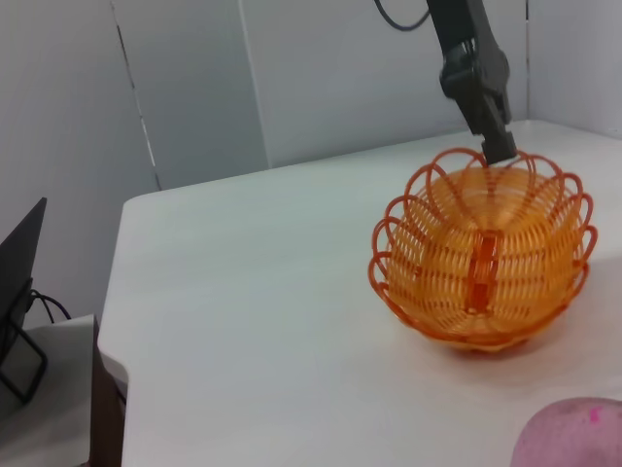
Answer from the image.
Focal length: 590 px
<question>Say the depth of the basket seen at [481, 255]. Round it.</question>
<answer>approx. 34 cm</answer>
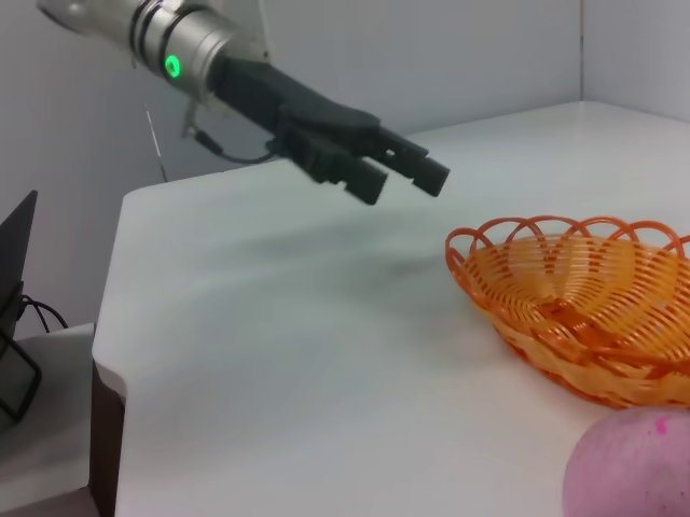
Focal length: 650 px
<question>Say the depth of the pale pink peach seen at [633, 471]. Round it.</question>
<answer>approx. 20 cm</answer>
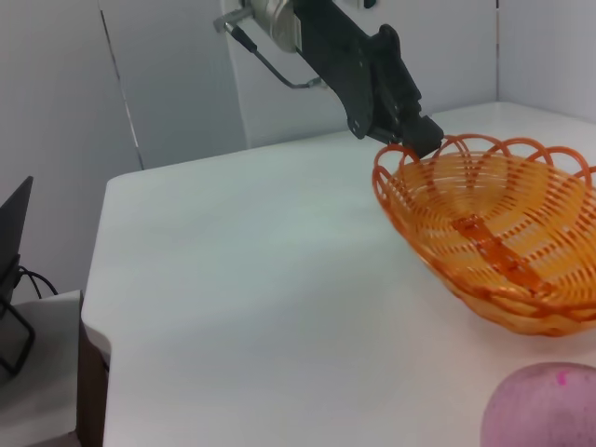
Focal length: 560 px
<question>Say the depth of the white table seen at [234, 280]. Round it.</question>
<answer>approx. 43 cm</answer>
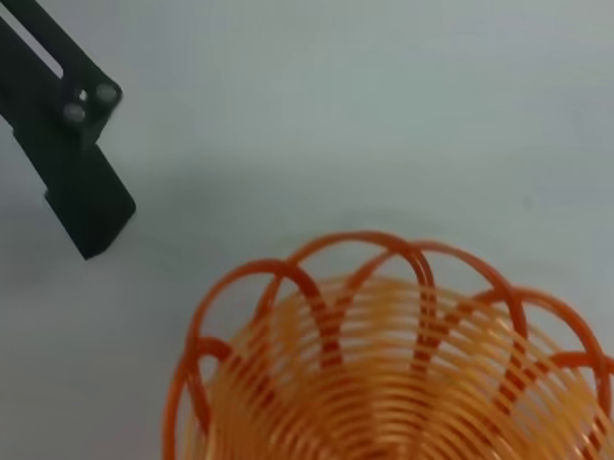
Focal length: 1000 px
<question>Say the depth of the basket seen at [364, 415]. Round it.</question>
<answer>approx. 27 cm</answer>
